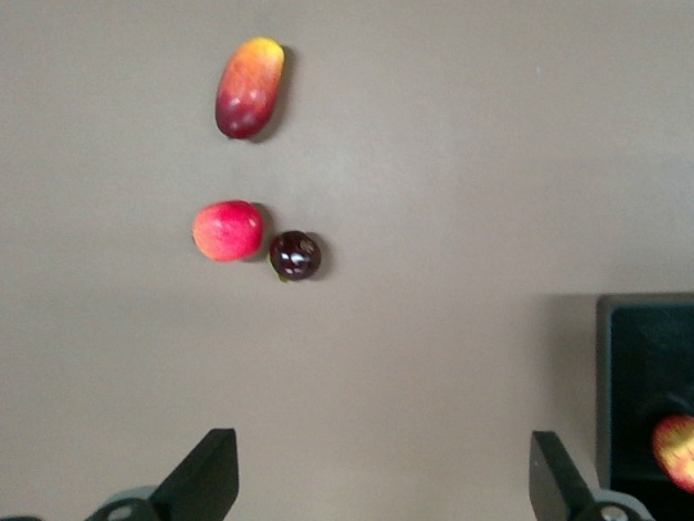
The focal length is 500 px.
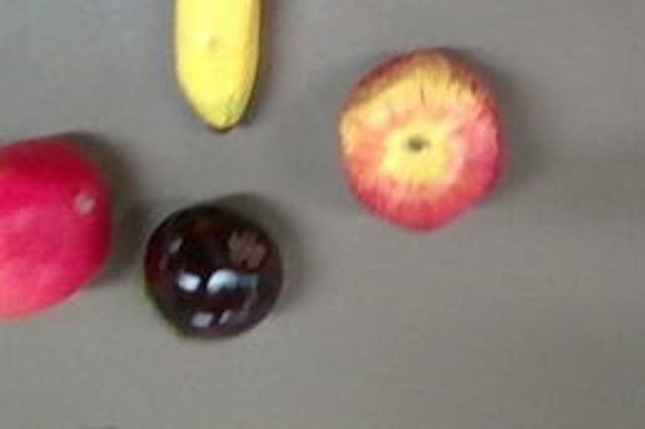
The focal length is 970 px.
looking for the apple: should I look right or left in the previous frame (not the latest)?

right

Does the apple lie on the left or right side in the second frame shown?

right

